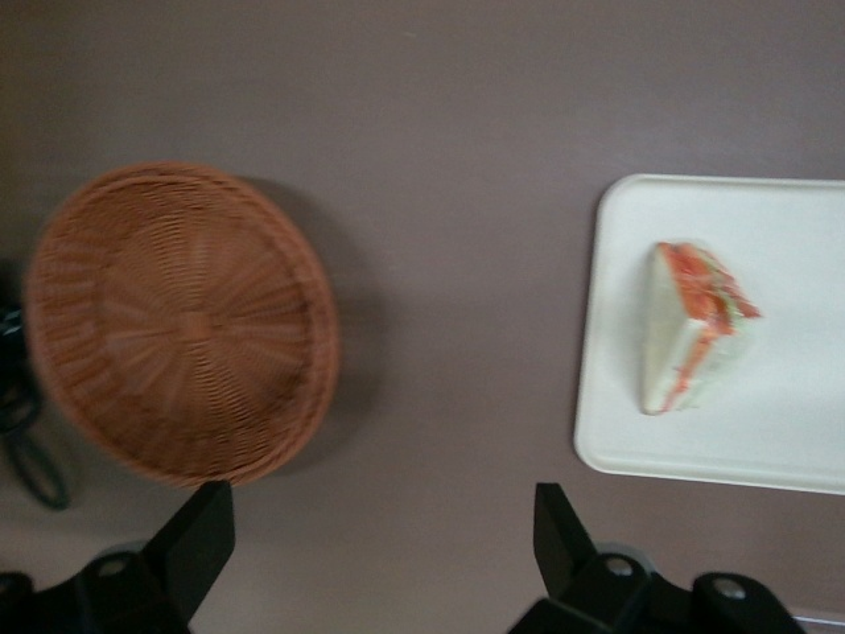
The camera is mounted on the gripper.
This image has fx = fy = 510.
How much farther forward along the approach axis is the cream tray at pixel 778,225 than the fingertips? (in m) 0.272 metres
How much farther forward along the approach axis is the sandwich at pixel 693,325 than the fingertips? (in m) 0.189 metres
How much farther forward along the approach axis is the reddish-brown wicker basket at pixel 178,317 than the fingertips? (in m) 0.331 metres
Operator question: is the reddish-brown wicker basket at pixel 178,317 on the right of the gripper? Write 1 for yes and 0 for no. 0
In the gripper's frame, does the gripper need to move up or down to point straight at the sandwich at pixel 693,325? Up
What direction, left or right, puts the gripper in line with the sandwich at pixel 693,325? Right
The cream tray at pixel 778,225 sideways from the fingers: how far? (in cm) 30.4 centimetres to the right
